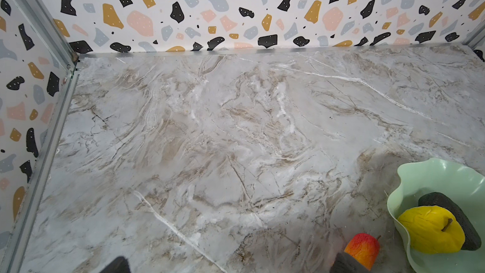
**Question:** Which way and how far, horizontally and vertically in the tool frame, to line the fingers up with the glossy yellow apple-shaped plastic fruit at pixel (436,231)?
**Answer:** 0.300 m right; 0.147 m down

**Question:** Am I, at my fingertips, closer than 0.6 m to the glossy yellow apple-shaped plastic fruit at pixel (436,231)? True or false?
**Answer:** true

